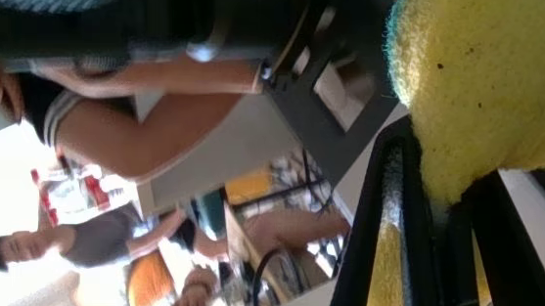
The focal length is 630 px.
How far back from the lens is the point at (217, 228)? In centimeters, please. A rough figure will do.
224cm
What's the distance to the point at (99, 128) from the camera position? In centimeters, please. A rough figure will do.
136cm
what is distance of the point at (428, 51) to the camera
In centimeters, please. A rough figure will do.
11cm
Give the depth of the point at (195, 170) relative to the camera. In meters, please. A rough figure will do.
1.68m
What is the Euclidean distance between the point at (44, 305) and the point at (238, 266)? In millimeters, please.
2549mm
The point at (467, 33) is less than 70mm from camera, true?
no
